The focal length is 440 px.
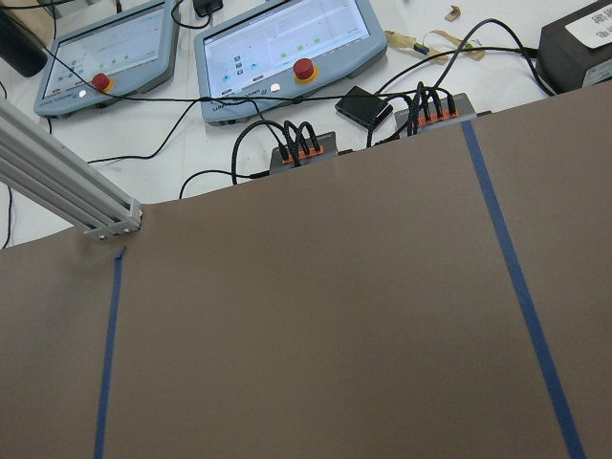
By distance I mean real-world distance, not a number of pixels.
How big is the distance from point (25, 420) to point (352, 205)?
0.40m

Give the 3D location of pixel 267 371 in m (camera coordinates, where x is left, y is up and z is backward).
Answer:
(0.036, -0.128, -0.396)

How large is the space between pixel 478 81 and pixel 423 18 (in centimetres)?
15.5

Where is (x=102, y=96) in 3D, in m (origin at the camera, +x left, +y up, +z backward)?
(0.365, 0.236, -0.788)

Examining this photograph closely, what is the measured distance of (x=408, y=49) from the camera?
0.64 meters

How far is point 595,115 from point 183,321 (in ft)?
1.44

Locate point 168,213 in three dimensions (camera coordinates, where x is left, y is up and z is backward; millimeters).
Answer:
(160, 17, -511)

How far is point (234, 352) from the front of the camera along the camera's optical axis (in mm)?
413

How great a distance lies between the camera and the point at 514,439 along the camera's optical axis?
31.6 centimetres

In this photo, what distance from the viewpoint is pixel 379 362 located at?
369 mm

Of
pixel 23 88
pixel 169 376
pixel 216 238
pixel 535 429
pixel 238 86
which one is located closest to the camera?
pixel 535 429

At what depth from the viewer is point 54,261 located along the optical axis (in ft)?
1.76

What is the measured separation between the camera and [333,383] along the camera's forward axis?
0.37 meters

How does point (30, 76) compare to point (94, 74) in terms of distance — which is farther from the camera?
point (30, 76)

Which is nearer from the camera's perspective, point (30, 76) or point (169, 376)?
point (169, 376)

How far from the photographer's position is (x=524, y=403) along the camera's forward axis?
0.32m

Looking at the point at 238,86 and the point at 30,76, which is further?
the point at 30,76

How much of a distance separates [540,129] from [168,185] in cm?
50.9

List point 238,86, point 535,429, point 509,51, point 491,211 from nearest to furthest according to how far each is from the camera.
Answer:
point 535,429 < point 491,211 < point 509,51 < point 238,86

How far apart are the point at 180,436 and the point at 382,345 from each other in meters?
0.20

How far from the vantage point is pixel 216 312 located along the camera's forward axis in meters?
0.44

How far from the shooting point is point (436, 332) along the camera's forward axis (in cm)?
36.5

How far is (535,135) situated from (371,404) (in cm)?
28.6
